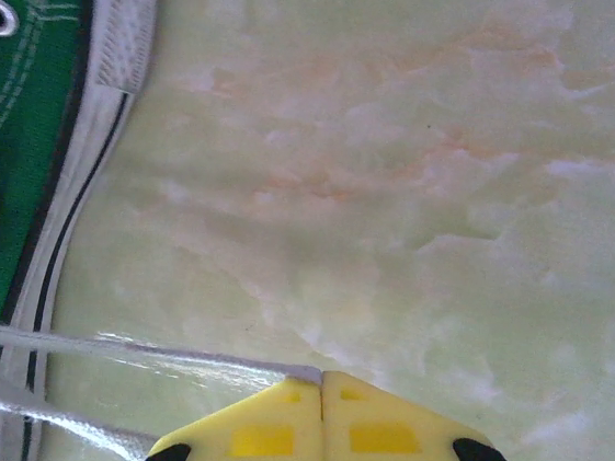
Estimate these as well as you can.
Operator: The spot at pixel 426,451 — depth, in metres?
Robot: Roughly 0.061 m.
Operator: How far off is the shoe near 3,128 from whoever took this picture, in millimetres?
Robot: It's roughly 120 mm from the lens.
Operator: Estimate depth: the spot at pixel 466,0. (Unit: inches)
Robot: About 5.3 in.
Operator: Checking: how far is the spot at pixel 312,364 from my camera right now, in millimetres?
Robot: That's 153 mm.
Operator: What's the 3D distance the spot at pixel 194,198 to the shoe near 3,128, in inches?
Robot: Roughly 2.3 in.
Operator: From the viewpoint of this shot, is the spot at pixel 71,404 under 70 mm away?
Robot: No
